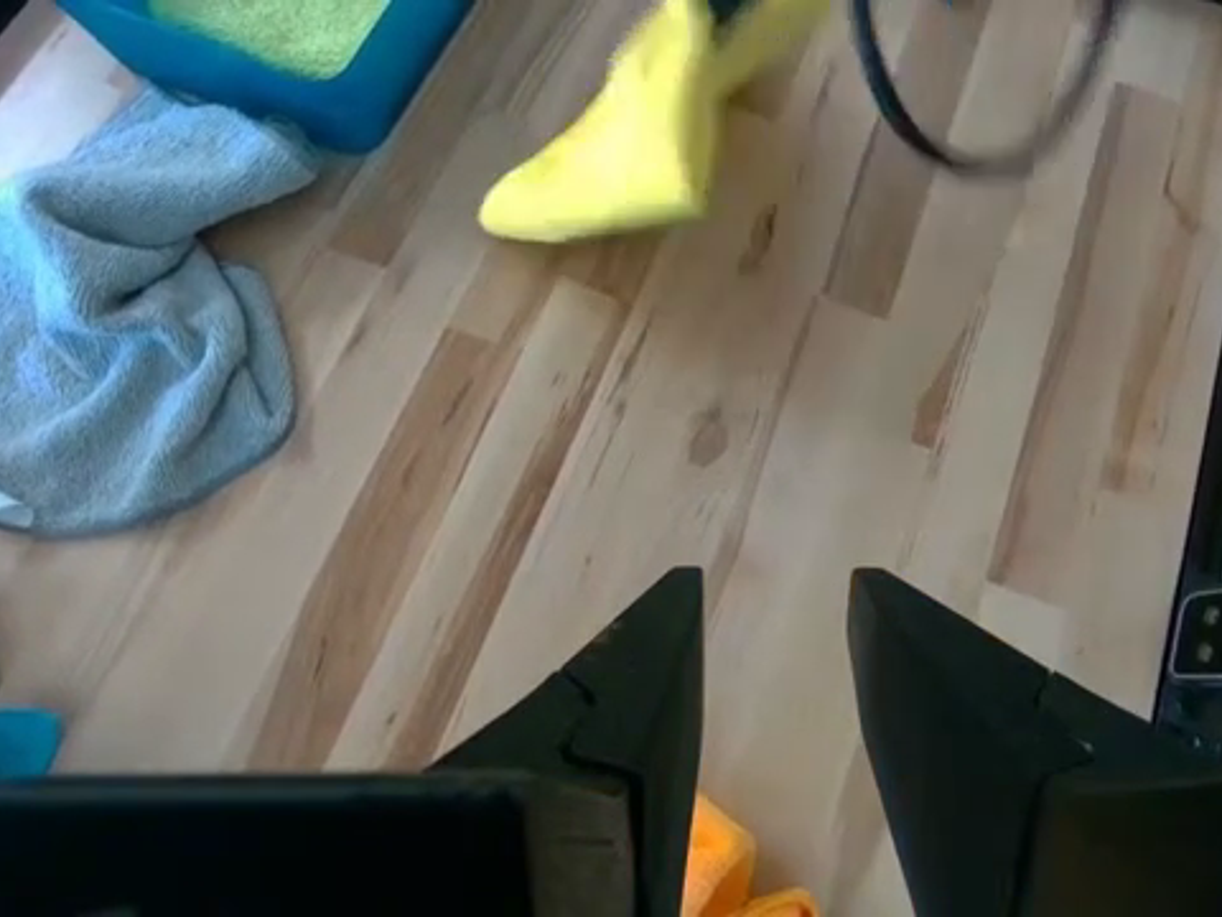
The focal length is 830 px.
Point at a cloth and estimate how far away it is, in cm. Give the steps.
Position in the image: (105, 390)
Edge pixels: (52, 535), (212, 107)
Size in pixels = sqrt((212 - 52)^2 + (535 - 107)^2) = 457 px
Physical size: about 22.7 cm
Depth = focal length * physical size / size in pixels = 830 * 22.7 / 457 = 41.2 cm
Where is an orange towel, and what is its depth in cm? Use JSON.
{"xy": [721, 841], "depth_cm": 31.6}
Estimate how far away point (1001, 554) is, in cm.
41.5
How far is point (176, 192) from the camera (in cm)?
39.8
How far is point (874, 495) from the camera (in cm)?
42.1
